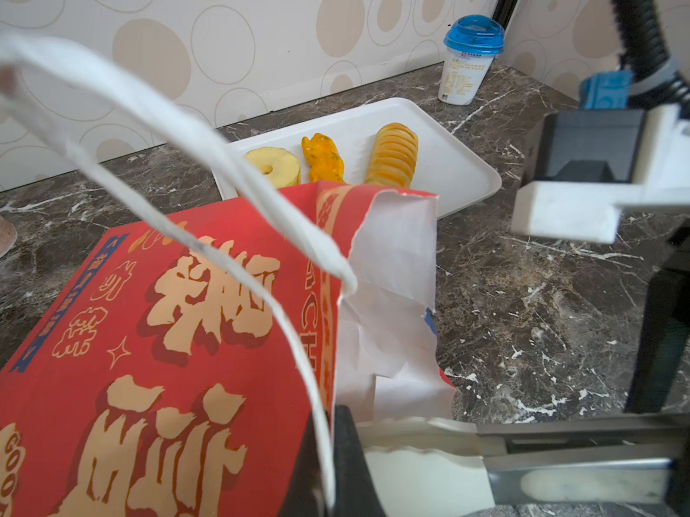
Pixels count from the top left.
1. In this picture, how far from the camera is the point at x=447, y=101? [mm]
571
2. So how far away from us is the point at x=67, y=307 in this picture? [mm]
193
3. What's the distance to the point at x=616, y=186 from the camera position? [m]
0.109
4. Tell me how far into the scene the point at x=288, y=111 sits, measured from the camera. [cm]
54.1
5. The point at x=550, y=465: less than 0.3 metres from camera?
yes
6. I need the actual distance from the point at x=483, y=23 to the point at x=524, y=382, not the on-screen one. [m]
0.537
